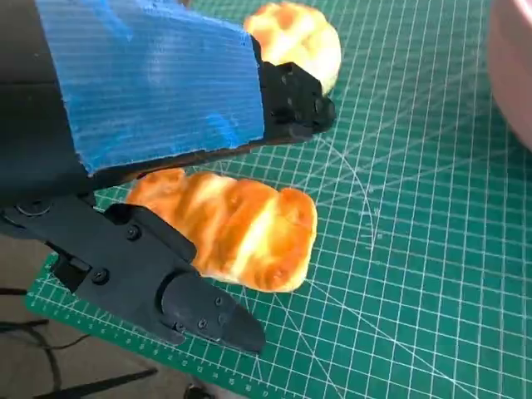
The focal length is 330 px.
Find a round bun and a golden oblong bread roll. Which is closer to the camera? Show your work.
Round bun: at (301, 50), depth ≈ 21.6 cm
Golden oblong bread roll: at (229, 227), depth ≈ 16.8 cm
Compare the depths: 16.8 < 21.6
Answer: golden oblong bread roll
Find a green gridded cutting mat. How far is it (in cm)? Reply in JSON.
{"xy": [416, 291], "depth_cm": 17.9}
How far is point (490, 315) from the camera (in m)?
0.168
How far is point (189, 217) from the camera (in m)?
0.176
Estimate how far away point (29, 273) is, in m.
0.942
